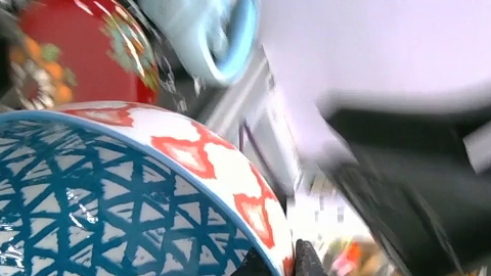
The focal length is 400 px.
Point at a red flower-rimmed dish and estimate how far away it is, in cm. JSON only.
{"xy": [85, 50], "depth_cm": 37.3}
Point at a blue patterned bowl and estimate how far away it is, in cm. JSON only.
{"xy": [105, 207], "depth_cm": 15.5}
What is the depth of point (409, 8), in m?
0.55
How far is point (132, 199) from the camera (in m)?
0.15
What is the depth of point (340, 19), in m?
0.60
